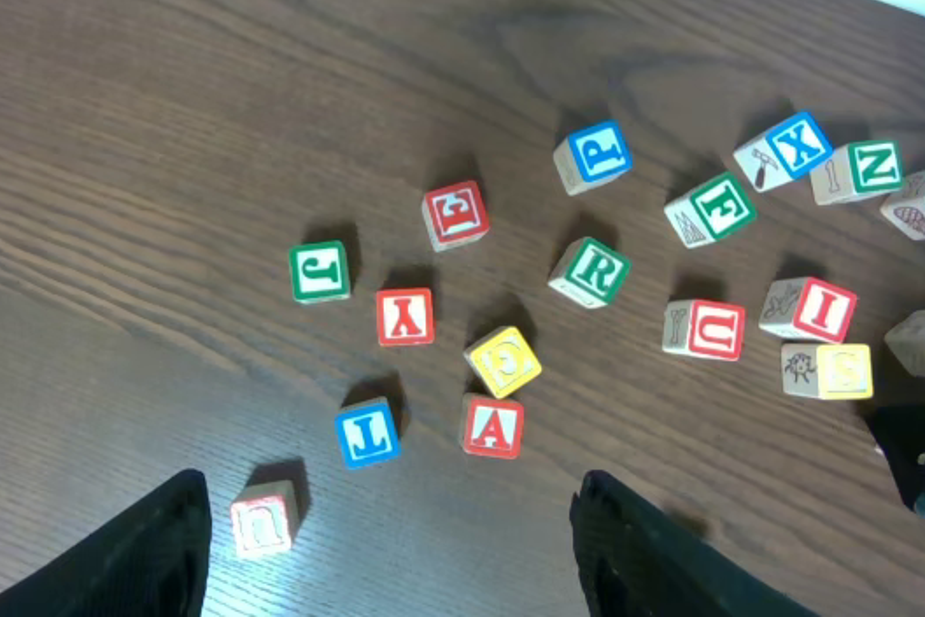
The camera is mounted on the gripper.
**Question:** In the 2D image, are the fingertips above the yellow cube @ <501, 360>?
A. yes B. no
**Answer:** B

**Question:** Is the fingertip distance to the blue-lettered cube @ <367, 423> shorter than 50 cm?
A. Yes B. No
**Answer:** A

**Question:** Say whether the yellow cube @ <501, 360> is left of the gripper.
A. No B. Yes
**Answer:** A

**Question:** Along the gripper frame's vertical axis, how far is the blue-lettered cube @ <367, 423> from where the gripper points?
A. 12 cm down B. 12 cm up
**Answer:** A

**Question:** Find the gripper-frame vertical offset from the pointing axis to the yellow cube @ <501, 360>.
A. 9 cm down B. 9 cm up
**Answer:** A

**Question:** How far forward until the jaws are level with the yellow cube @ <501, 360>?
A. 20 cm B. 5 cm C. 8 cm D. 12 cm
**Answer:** A

